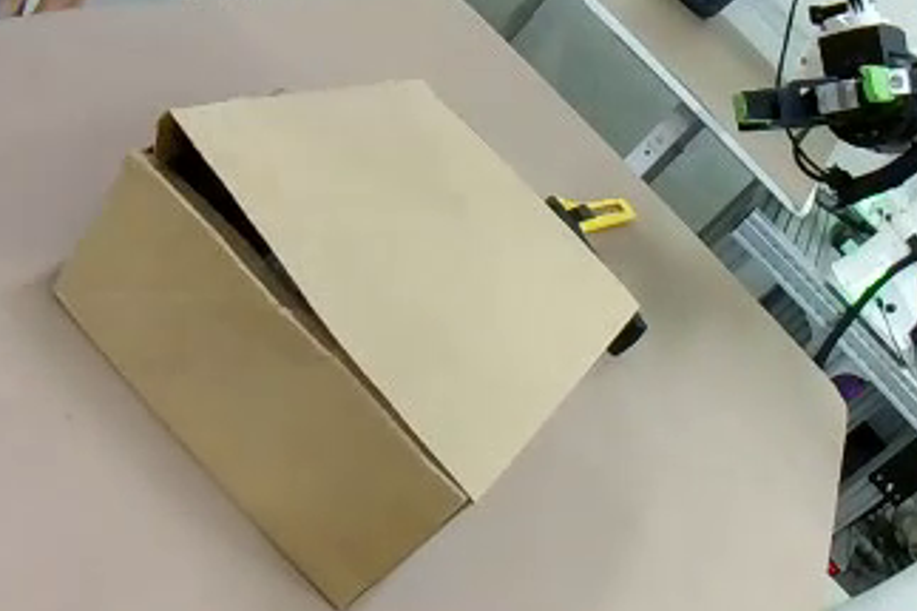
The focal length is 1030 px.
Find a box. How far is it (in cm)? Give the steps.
Pixel: (330, 288)
Endpoints: (167, 118), (501, 470)
Span in the image = √((501 - 167)² + (470 - 118)²) = 485 px
Real span ≈ 19.1 cm
Distance from the camera = focal length × real span / span in the image = 1030 × 19.1 / 485 = 40.6 cm
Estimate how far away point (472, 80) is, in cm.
86.8
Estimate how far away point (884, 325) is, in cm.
187.1
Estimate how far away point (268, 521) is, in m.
0.389
